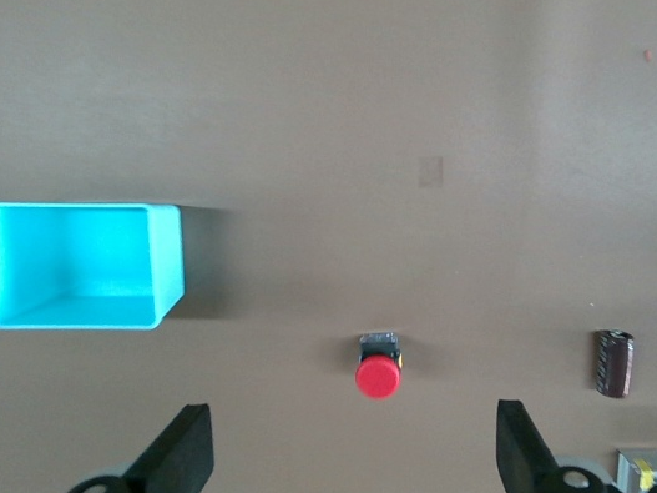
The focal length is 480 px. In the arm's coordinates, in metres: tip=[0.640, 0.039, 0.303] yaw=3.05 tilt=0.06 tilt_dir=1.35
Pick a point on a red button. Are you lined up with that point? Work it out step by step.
Red button: pixel (377, 372)
Going straight down, the gripper lands at: (380, 246)
Gap right in the picture ≈ -0.003 m
Gap up in the picture ≈ -0.096 m
Picture right, in the arm's axes = (cos(yaw), sin(yaw)) = (cos(3.05), sin(3.05)) = (-0.996, 0.091)
Picture up, in the arm's axes = (-sin(yaw), cos(yaw)) = (-0.091, -0.996)
Move = gap right * picture right + gap up * picture up = -0.003 * (-0.996, 0.091) + (-0.096) * (-0.091, -0.996) = (0.012, 0.095) m
Target = tip + move = (0.640, 0.039) + (0.012, 0.095) = (0.652, 0.134) m
Distance to move = sqrt(0.012^2 + 0.095^2) = 0.096 m
Lined up (within 0.02 m)? 0.096 >= 0.02, so no
